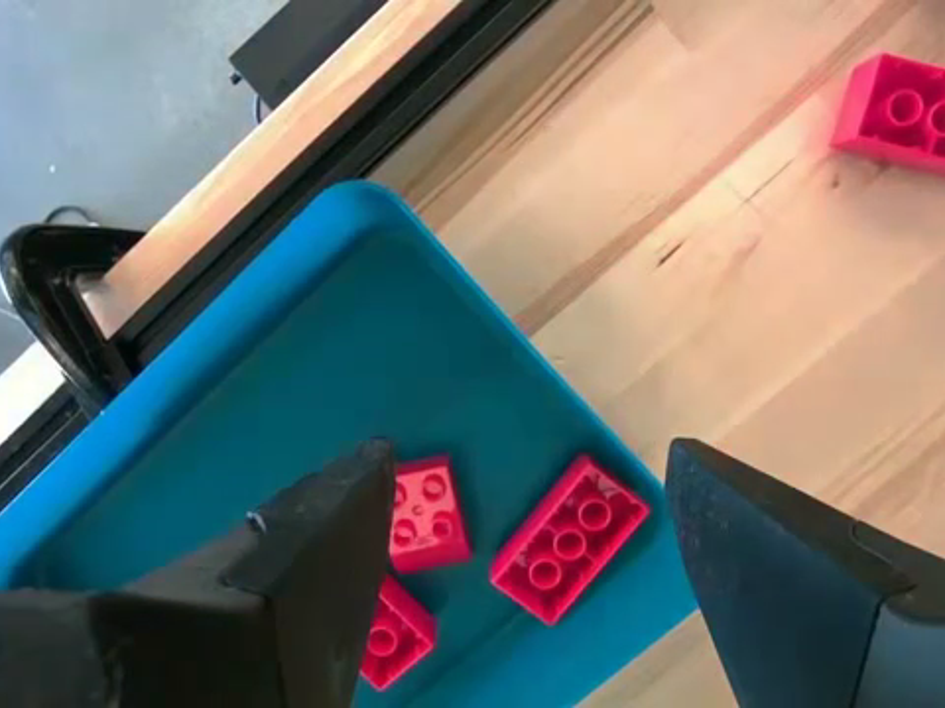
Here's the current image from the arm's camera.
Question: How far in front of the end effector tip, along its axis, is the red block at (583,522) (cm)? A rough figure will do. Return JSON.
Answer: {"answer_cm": 13}

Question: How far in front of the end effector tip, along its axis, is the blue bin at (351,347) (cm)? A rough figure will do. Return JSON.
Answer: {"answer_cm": 16}

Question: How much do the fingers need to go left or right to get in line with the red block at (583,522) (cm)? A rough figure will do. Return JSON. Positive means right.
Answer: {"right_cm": 3}

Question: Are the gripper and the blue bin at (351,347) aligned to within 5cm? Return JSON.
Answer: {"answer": false}

